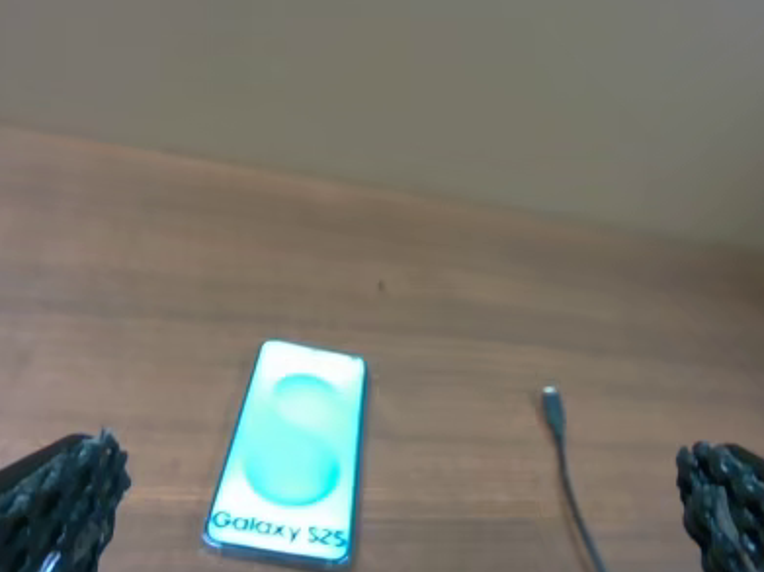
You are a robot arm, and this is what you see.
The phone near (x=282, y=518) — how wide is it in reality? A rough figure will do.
7 cm
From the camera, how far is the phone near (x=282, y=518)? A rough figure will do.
30 cm
